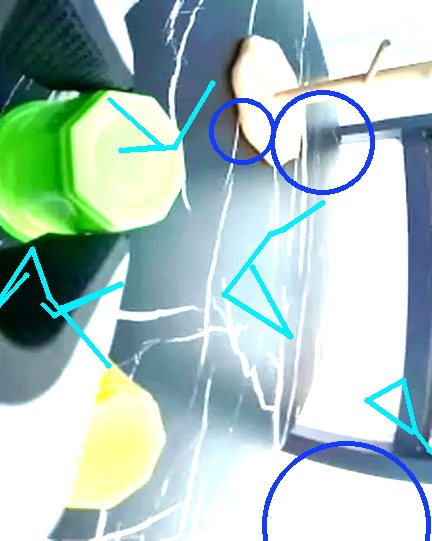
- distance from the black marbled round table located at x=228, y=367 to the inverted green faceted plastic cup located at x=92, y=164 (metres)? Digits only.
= 0.230
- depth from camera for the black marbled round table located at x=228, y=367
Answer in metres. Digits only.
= 0.278
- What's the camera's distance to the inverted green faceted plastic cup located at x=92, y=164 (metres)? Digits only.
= 0.091
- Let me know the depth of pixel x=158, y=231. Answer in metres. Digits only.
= 0.199
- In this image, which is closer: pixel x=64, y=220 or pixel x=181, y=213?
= pixel x=64, y=220
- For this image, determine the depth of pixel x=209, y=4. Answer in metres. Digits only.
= 0.189
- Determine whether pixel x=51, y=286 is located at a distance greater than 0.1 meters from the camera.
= no
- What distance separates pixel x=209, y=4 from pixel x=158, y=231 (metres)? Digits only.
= 0.218
